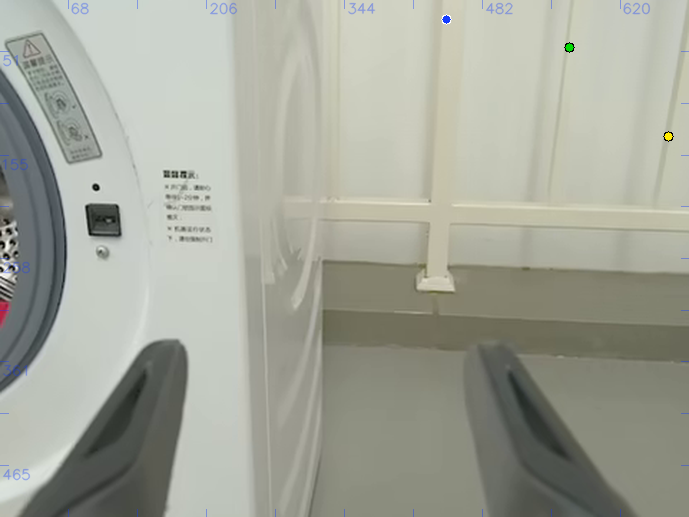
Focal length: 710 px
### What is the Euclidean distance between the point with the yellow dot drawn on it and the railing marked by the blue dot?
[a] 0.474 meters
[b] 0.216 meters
[a] 0.474 meters

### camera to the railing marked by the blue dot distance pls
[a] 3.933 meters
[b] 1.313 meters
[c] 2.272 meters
[b] 1.313 meters

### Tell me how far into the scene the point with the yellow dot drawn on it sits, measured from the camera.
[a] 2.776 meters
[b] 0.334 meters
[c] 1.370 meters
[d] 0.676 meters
[c] 1.370 meters

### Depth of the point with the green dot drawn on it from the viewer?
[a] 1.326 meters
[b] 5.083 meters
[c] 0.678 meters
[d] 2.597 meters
[a] 1.326 meters

